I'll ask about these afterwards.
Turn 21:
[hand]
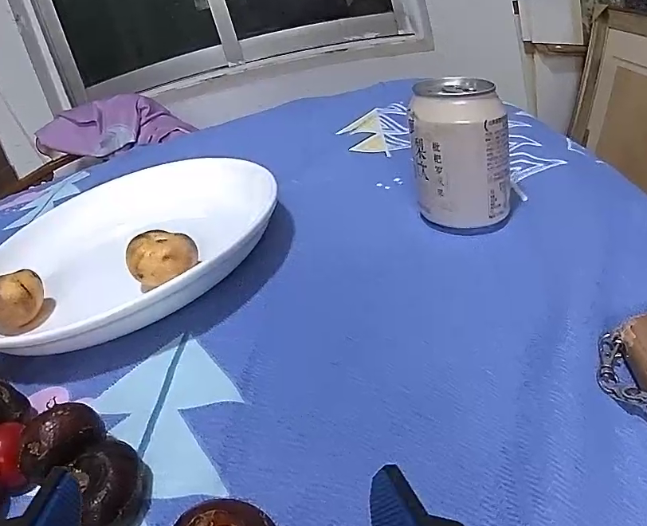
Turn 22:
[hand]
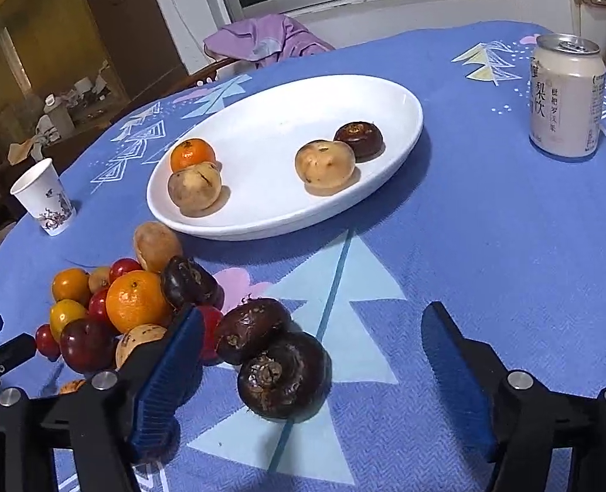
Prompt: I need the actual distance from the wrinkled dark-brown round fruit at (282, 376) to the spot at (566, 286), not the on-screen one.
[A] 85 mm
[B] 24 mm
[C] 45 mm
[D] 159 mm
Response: [D]

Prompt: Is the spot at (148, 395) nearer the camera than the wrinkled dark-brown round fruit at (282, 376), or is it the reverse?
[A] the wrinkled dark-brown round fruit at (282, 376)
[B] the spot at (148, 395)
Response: [B]

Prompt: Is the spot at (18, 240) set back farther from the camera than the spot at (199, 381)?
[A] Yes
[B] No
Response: [A]

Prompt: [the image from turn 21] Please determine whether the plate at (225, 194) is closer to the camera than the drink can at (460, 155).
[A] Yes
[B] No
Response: [B]

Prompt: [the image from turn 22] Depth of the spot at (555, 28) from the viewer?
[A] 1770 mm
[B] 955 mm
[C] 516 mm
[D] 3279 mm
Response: [B]

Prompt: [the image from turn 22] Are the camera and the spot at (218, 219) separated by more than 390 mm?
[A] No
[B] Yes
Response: [A]

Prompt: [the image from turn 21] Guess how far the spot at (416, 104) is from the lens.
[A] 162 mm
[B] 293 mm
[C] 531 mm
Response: [B]

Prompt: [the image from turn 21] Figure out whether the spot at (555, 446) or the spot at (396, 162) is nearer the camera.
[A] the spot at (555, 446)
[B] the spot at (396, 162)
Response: [A]

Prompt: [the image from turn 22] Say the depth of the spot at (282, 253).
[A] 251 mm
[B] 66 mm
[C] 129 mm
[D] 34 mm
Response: [A]

